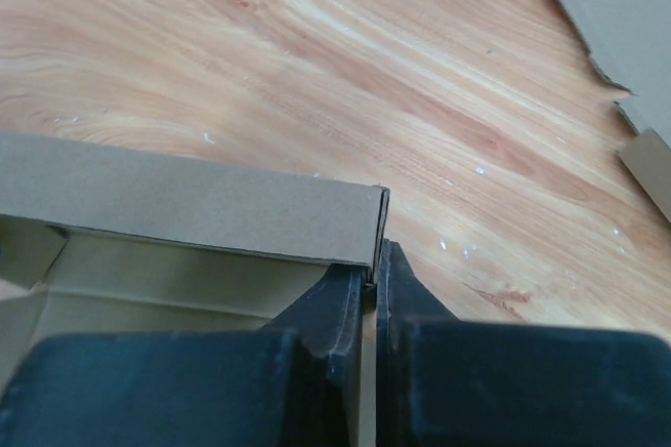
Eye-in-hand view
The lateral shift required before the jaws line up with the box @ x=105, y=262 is 10 centimeters to the left.
